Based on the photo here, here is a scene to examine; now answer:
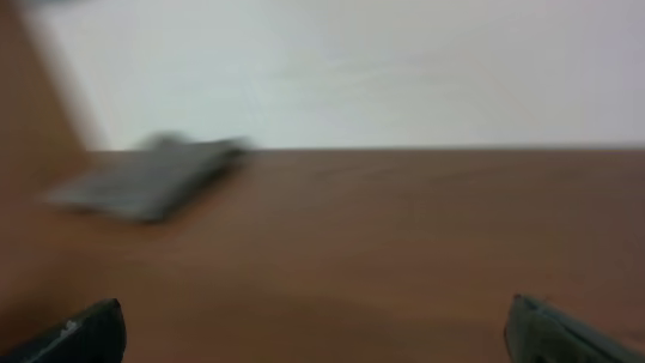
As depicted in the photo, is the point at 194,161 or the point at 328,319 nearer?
the point at 328,319

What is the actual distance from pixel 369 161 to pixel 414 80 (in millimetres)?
136

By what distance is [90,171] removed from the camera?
36.31 inches

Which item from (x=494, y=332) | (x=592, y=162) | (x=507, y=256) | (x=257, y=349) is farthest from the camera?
(x=592, y=162)

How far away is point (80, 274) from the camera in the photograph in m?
0.516

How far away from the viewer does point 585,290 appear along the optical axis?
0.305 m

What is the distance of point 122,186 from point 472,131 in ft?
1.955

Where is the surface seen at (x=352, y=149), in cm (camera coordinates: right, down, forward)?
(5.0, -5.5, 66.5)

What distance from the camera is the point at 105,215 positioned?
68.4 centimetres

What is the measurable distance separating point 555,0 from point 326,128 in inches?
14.54

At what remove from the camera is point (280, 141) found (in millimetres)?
749

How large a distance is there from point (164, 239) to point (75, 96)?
0.614 m

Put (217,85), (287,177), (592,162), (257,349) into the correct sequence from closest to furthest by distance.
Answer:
(257,349) → (592,162) → (287,177) → (217,85)

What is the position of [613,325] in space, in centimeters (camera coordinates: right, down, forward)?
(20.5, 10.1, 27.5)

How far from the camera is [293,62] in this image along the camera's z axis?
64.7 cm

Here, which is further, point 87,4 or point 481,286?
point 87,4

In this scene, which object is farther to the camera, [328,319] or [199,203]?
[199,203]

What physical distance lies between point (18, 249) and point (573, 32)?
2.898 feet

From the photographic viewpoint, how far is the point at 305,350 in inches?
12.51

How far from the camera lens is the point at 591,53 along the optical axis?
1.503 ft

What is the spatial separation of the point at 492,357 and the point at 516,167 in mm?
284

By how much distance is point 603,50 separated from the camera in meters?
0.453

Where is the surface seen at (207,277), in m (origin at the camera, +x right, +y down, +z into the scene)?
(-0.132, 0.110, 0.441)
